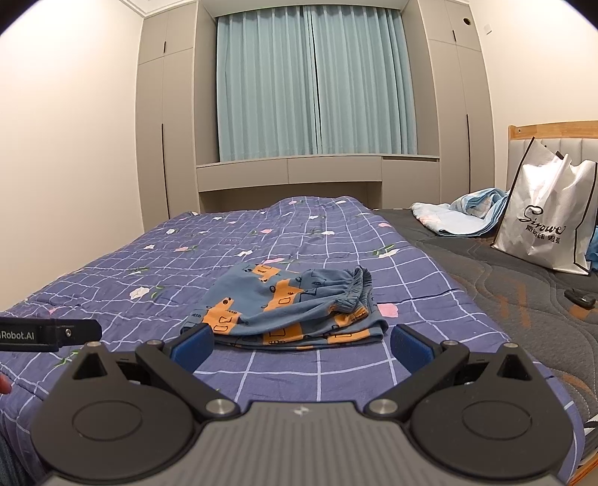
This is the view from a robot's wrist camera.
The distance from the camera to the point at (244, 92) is 2.10 meters.
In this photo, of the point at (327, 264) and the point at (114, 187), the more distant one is the point at (114, 187).
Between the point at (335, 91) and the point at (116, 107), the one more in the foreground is the point at (116, 107).
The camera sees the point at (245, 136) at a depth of 2.22 meters.
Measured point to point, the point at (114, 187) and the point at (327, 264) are 1.84 meters apart.
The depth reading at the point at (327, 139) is 2.20 meters.
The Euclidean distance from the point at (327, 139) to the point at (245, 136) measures 0.71 meters.
